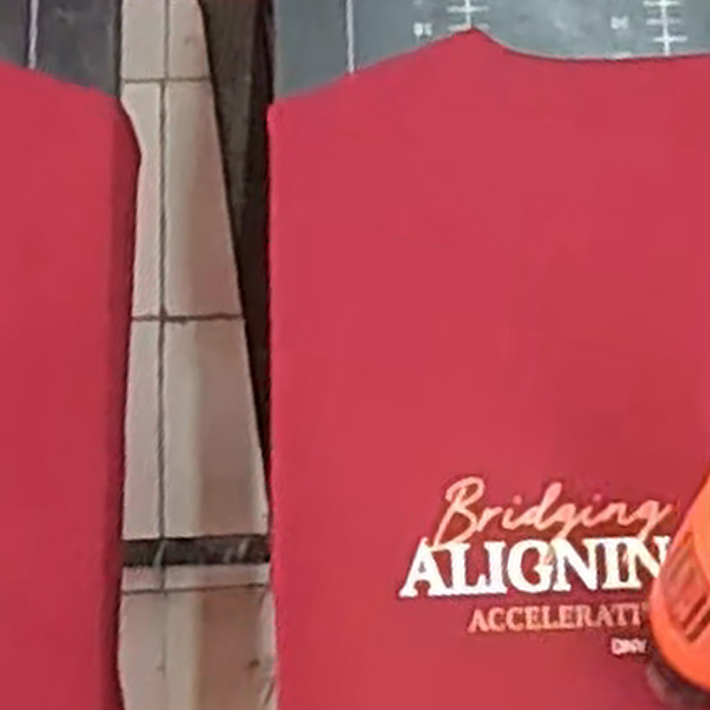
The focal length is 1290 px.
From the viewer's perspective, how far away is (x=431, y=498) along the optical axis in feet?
1.95

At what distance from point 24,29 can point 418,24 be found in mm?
199

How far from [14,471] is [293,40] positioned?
0.821ft

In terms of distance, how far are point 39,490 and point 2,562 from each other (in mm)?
36

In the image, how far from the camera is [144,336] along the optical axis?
1491 mm

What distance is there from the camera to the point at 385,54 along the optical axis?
25.72 inches

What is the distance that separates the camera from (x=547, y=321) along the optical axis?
2.031 ft

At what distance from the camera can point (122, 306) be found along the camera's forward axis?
0.65 m

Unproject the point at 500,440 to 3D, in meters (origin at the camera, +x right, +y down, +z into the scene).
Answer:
(0.069, 0.040, 0.604)

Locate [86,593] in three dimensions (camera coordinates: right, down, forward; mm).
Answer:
(-121, 108, 597)

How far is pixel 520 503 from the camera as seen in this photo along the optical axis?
590mm

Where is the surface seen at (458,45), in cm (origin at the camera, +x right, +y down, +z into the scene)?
(5.3, -15.7, 65.2)

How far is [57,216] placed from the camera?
25.35 inches

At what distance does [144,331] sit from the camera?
1.50 meters

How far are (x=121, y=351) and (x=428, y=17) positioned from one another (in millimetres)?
228

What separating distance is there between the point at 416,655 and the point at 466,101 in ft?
0.90

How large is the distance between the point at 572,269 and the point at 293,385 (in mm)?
147

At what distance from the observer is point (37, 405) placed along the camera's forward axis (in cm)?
61.6
